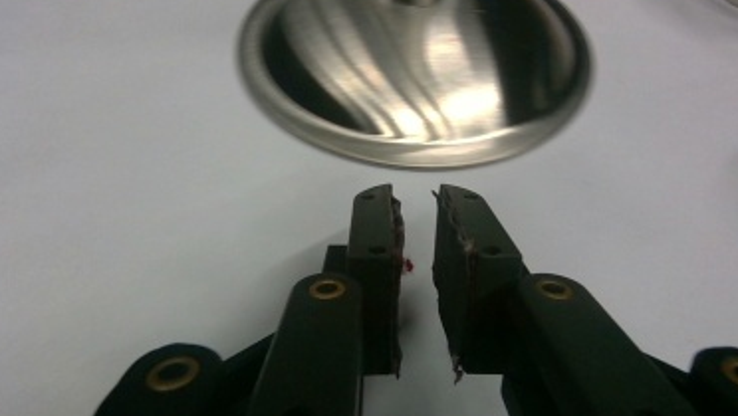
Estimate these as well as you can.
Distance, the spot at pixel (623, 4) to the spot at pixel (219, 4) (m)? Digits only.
0.190

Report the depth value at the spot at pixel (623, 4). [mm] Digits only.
200

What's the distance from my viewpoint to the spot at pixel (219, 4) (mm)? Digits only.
201

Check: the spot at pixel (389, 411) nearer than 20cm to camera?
yes

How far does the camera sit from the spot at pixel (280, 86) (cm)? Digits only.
16.2

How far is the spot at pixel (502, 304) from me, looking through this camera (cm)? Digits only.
7.4

